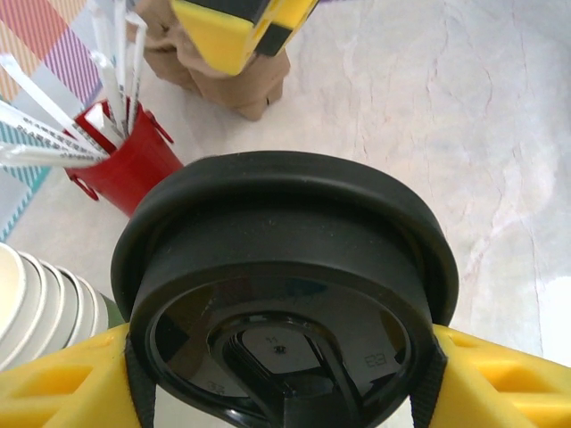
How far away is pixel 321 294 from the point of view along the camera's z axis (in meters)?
0.07

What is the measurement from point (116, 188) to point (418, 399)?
340 millimetres

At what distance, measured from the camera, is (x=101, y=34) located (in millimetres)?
333

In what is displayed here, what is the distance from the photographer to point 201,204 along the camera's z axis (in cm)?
7.7

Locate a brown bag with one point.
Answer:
(224, 79)

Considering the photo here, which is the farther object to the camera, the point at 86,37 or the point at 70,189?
the point at 86,37

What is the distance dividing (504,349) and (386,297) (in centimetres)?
3.1

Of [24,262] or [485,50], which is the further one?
[485,50]

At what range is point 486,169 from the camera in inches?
13.58

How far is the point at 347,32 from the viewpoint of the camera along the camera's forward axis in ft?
1.67

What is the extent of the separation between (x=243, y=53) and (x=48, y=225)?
0.44 m

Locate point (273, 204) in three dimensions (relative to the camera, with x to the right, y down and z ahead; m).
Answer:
(-0.001, -0.002, 0.072)

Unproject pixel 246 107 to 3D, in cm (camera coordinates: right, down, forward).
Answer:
(-4.1, -13.1, 42.6)

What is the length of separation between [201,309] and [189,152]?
0.41 meters

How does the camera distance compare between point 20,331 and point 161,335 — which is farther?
point 20,331

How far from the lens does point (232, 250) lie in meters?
0.07

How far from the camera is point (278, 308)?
0.254 ft

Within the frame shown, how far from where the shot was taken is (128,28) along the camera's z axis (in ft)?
1.08
